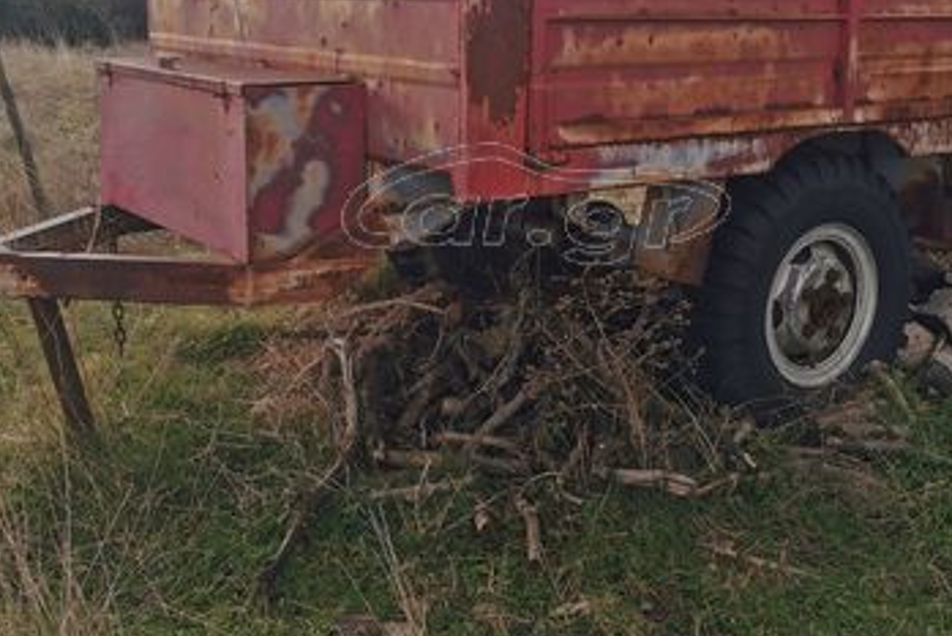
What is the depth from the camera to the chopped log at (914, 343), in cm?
435.9
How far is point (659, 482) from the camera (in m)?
3.34
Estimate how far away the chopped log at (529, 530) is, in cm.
317.8
